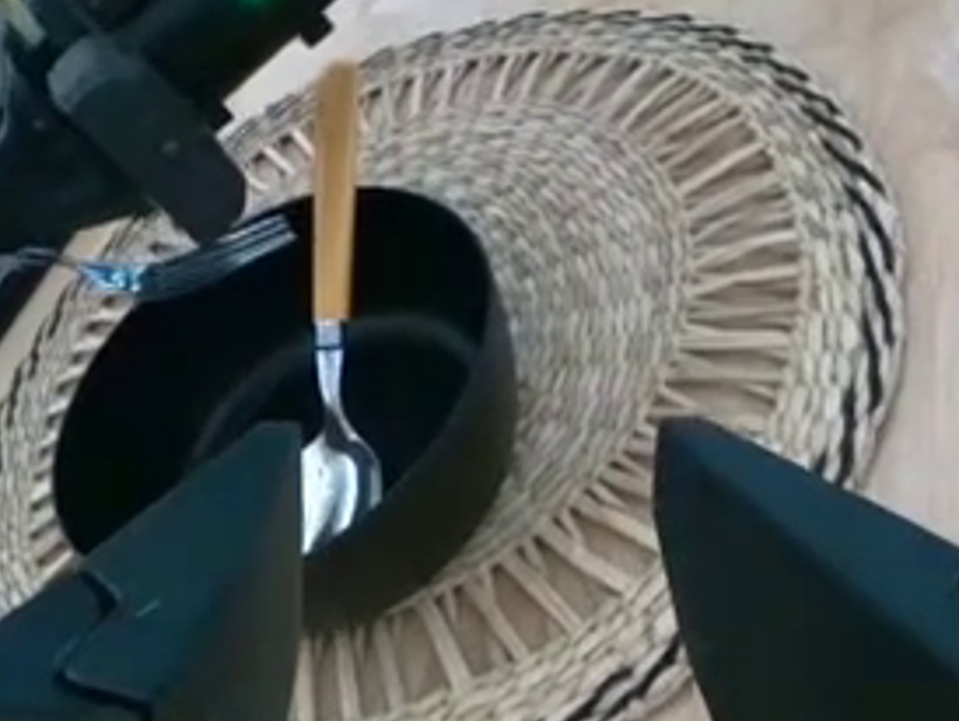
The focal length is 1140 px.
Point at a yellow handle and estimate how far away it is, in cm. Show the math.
Position in the image: (337, 89)
Opposite edges: (333, 320), (338, 65)
Size in the image = √((338 − 333)² + (320 − 65)²) = 255 px
Real size ≈ 8.7 cm
Distance from the camera = focal length × real size / size in the image = 1140 × 8.7 / 255 = 38.9 cm
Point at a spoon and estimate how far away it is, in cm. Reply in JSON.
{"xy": [337, 456], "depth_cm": 37.0}
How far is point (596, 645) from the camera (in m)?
0.305
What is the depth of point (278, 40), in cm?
34.5
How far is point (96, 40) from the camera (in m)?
0.313
